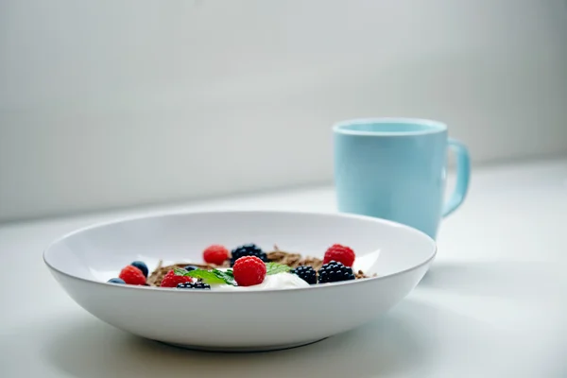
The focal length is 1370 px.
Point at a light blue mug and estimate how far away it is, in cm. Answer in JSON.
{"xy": [398, 170], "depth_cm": 93.3}
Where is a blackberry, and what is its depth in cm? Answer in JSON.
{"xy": [248, 252], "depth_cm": 90.6}
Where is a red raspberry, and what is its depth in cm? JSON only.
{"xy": [249, 270], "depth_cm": 80.7}
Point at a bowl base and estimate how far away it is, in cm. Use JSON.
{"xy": [242, 349], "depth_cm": 77.1}
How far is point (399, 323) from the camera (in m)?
0.831
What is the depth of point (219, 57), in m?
1.243
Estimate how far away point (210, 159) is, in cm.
125.9
